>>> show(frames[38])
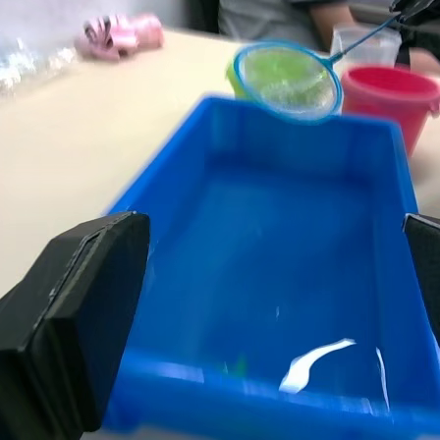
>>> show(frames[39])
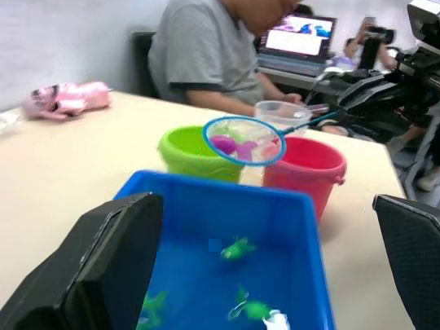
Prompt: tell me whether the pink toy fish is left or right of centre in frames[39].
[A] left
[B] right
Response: [A]

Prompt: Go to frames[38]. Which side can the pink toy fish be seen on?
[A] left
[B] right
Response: [A]

